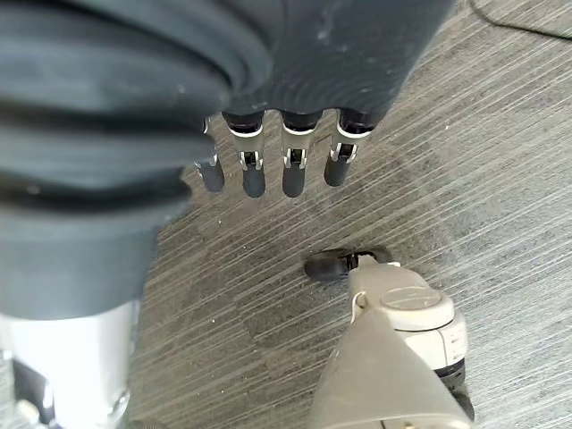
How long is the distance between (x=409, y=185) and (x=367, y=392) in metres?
0.484

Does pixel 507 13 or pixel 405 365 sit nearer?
pixel 405 365

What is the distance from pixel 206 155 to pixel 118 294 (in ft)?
0.127

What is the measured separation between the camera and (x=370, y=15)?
0.208 feet

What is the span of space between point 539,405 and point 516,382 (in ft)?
0.213

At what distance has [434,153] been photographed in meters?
0.551

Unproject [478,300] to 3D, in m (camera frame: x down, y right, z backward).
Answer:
(0.143, 0.405, -0.556)

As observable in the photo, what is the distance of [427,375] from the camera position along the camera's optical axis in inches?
7.27

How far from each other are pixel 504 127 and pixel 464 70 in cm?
13.0

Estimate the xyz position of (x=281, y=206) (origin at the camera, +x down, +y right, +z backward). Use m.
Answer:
(-0.049, 0.021, -0.621)

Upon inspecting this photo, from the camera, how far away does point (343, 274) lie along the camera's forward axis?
0.581 metres

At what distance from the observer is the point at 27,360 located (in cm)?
6.1

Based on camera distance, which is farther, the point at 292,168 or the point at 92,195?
the point at 292,168

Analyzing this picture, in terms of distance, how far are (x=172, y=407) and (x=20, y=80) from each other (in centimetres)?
84.4

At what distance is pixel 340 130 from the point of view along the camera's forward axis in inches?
5.54

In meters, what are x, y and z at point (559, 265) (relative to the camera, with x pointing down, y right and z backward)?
(0.070, 0.536, -0.522)

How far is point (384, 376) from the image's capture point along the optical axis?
0.183m

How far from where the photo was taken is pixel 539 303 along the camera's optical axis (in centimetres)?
53.4

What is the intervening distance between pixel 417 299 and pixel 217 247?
1.511 feet

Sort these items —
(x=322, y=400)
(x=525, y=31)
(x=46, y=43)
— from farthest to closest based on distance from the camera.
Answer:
(x=525, y=31) > (x=322, y=400) > (x=46, y=43)

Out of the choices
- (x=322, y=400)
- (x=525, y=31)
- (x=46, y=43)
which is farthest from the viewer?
(x=525, y=31)

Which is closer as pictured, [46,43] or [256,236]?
[46,43]

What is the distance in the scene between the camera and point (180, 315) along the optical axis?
2.249ft
